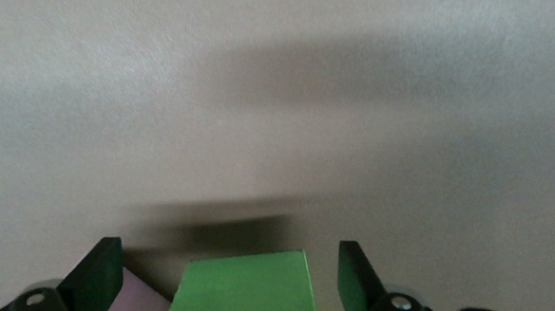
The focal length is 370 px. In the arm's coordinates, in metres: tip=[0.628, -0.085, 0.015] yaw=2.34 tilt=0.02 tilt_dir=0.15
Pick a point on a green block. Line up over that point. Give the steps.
Green block: at (240, 301)
Where the gripper would land: (234, 239)
Offset right in the picture ≈ 0.005 m
Offset up in the picture ≈ -0.012 m
Picture right, in the arm's axes = (cos(yaw), sin(yaw)) = (cos(2.34), sin(2.34)) = (-0.696, 0.718)
Picture up, in the arm's axes = (-sin(yaw), cos(yaw)) = (-0.718, -0.696)
Move = offset right * picture right + offset up * picture up = 0.005 * (-0.696, 0.718) + (-0.012) * (-0.718, -0.696) = (0.005, 0.012) m
New position = tip + move = (0.628, -0.085) + (0.005, 0.012) = (0.633, -0.073) m
Length of the move = sqrt(0.005^2 + 0.012^2) = 0.013 m
Already lined up (within 0.02 m)? 0.013 < 0.02, so yes
